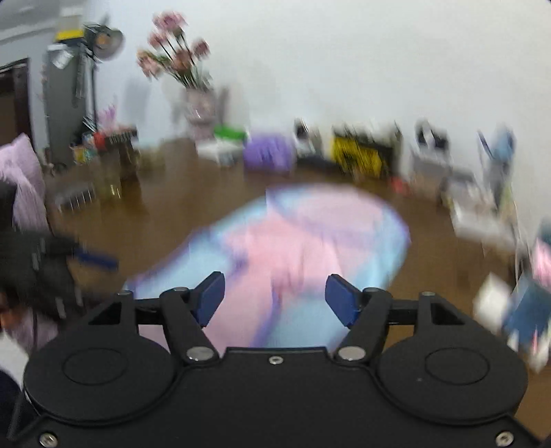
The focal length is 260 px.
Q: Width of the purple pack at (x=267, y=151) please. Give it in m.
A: 0.147
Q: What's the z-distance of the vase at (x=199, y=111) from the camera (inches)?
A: 38.5
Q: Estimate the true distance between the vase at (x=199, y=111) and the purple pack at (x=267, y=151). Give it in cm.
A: 47.5
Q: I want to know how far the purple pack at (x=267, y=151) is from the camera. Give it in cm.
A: 70.5
